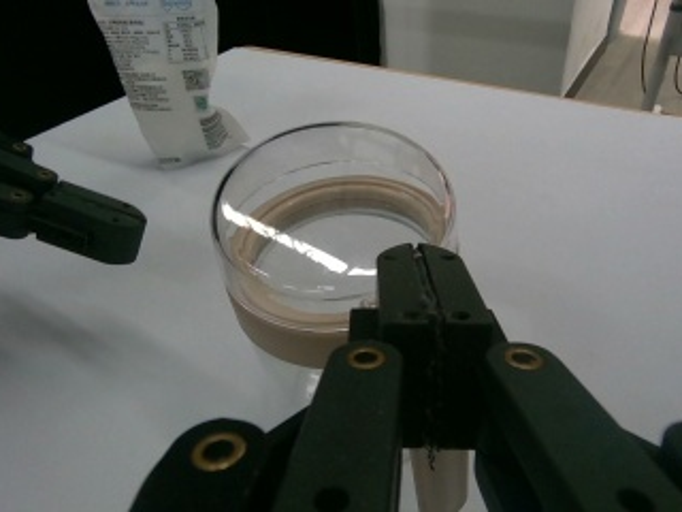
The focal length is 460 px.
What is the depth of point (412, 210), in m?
0.169
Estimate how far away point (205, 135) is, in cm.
37.8
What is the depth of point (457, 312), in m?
0.082
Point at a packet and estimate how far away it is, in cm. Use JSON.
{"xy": [158, 33], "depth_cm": 33.1}
